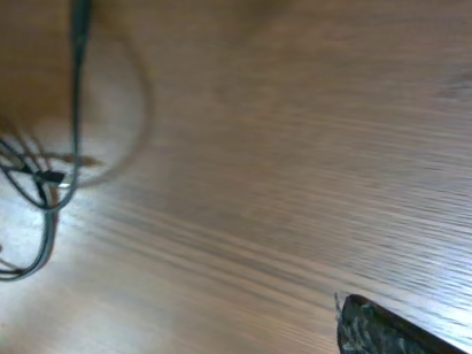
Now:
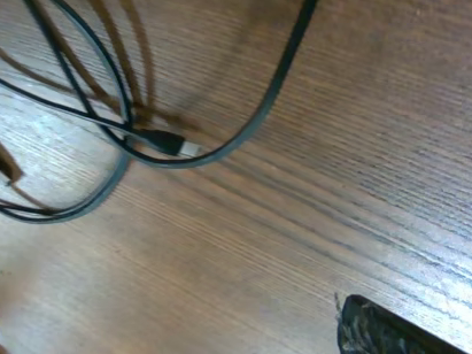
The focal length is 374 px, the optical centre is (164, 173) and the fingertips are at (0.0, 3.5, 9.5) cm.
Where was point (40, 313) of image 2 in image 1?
out of view
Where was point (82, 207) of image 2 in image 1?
[36, 262]
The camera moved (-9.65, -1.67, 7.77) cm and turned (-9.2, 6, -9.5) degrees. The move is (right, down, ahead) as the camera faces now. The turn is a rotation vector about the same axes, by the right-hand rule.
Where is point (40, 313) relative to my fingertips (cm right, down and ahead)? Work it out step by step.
Same point in image 1: out of view, so can't triangulate
Estimated depth ≈ 31.8 cm
Right of the camera = (x − centre x) × depth ÷ focal length = (40 − 164) × 31.8 ÷ 374 = -10.5 cm
Down from the camera = (y − centre y) × depth ÷ focal length = (313 − 173) × 31.8 ÷ 374 = 11.9 cm
Offset = (right, down, depth) − fingertips = (-10.5, 11.9, 31.8) − (0.0, 3.5, 9.5) = (-10.5, 8.4, 22.3) cm
Between the fingers? no
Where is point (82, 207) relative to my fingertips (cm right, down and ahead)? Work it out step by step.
Same point in image 1: (36, 262)
Lens distortion: small
Without the rotation = (36, 262) rotated by (9.2, -6, 9.5) degrees = (-15, 177)
Disparity in x = -15 − 82 = -97 px
Pixels from centre = -15 − 164 = -179 px
Depth = (focal length × move right − pixels from centre × move ahead) ÷ disparity = (374 × (-9.65) − (-179) × 7.77) ÷ (-97) = (-3609.1 − (-1390.83)) ÷ (-97) = -2218.27 ÷ (-97) = 22.9 cm
Right of the camera = (x − centre x) × depth ÷ focal length = (82 − 164) × 22.9 ÷ 374 = -5.0 cm
Down from the camera = (y − centre y) × depth ÷ focal length = (207 − 173) × 22.9 ÷ 374 = 2.1 cm
Offset = (right, down, depth) − fingertips = (-5.0, 2.1, 22.9) − (0.0, 3.5, 9.5) = (-5.0, -1.4, 13.4) cm
Between the fingers? no
